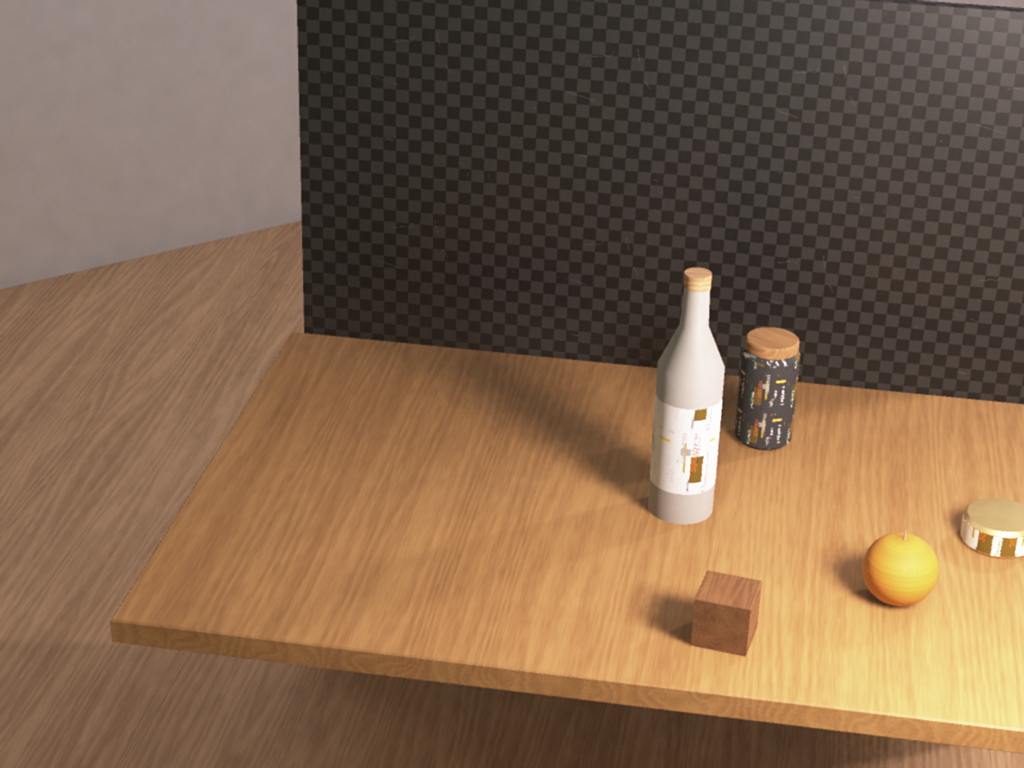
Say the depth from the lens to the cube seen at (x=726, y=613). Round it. 2.0 metres
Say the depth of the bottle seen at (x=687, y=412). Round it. 2.2 metres
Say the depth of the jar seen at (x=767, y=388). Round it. 2.4 metres
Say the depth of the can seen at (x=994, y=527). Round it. 2.2 metres
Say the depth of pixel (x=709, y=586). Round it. 2.0 metres
